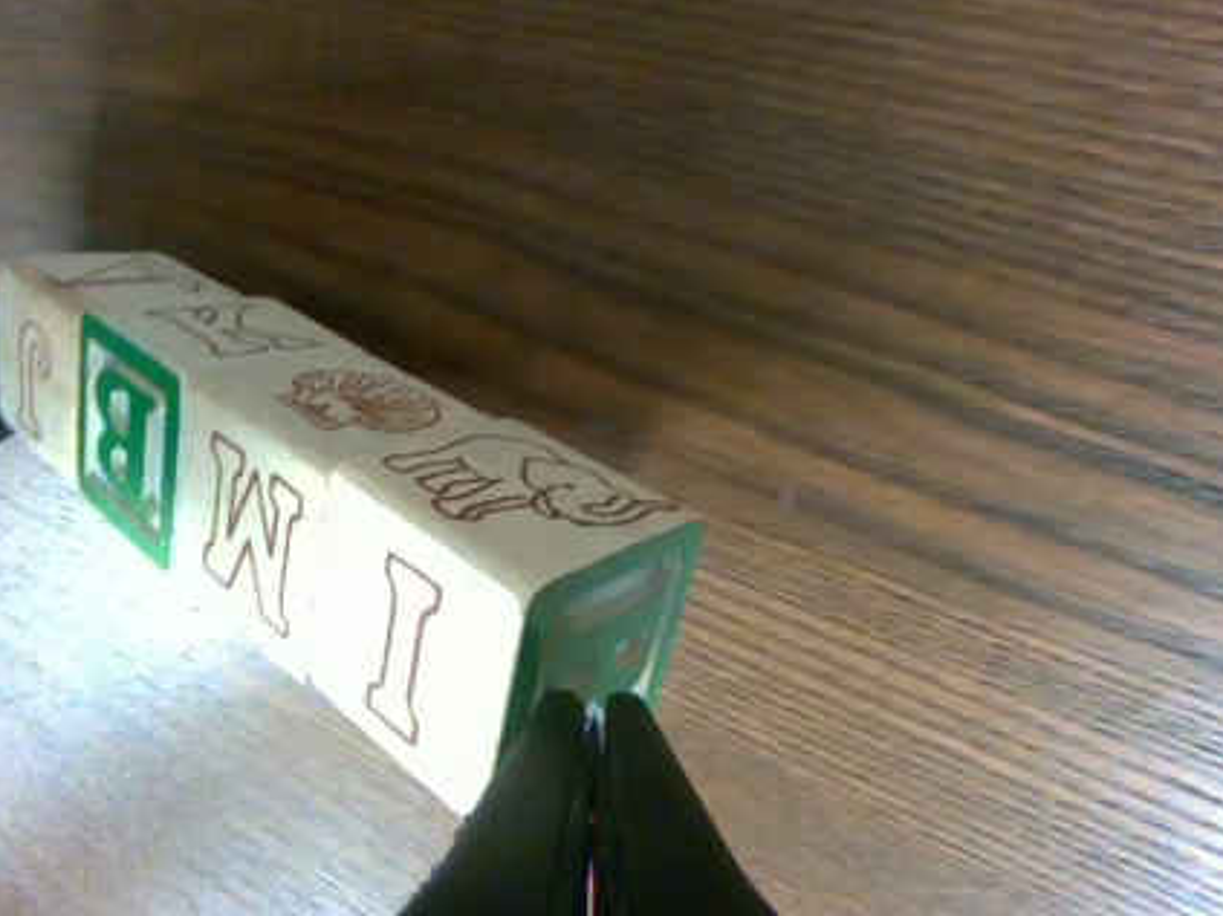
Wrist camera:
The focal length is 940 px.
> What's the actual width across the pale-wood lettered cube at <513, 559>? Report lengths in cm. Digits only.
4.2
